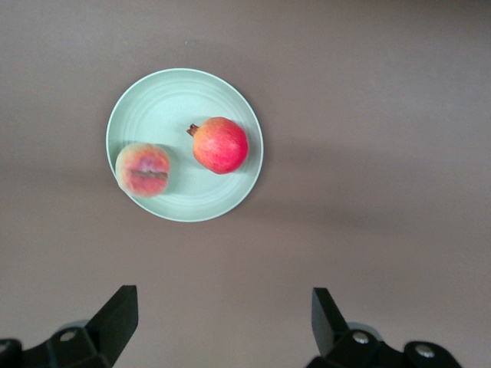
**Question:** Suppose the peach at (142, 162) and the pomegranate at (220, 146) swapped spots. In the image, which side of the pomegranate would the peach then be on: left or right? Return JSON.
**Answer:** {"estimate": "right"}

**Question:** With left and right reversed by mistake, which of the peach or the pomegranate would be picked as 'the one on the left'? Return JSON.
**Answer:** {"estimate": "the pomegranate"}

**Question:** Swinging the camera to the right, is the pale green round plate at (169, 100) lost from view later or earlier than the middle of the current shot? Return JSON.
**Answer:** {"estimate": "earlier"}

